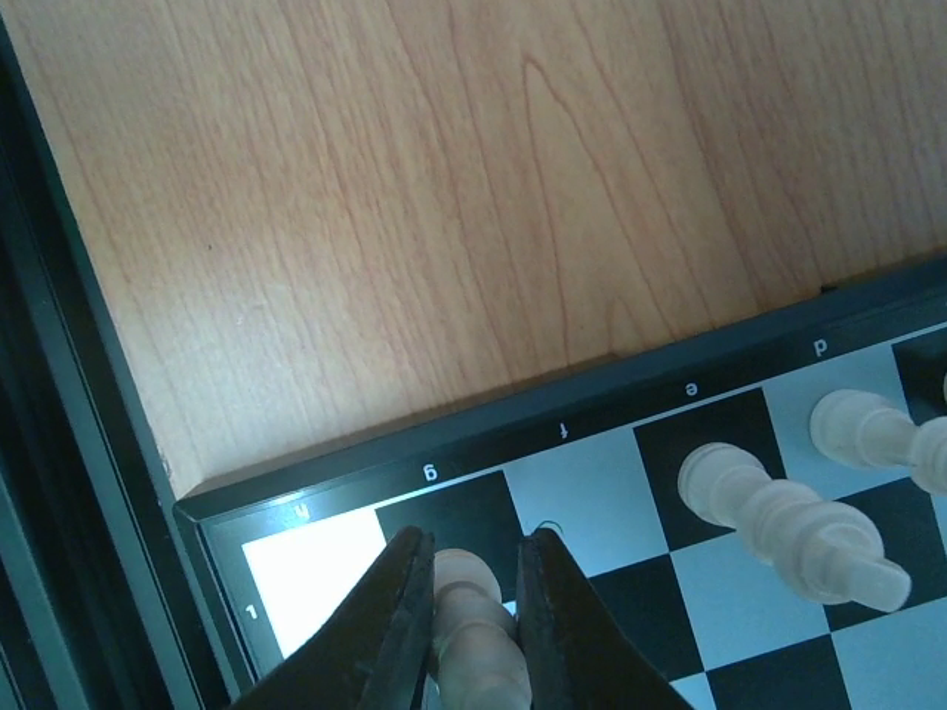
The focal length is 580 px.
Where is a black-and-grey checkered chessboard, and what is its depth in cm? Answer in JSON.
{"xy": [708, 613], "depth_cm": 13.8}
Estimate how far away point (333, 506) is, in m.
0.14
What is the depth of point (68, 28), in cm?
14.2
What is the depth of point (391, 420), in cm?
15.1
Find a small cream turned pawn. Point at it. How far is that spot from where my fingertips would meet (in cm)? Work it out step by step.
Where the fingertips would meet: pixel (480, 559), depth ≈ 9.5 cm
Small cream turned pawn: pixel (860, 429), depth ≈ 12.1 cm
Forward = object depth − fingertip depth = 12.1 − 9.5 = 2.6 cm
Right of the fingertips ≈ 8.0 cm
Down from the fingertips ≈ -1.8 cm
Total distance = √(forward² + right² + down²) = √(2.6² + 8.0² + (-1.8)²) = 8.6 cm
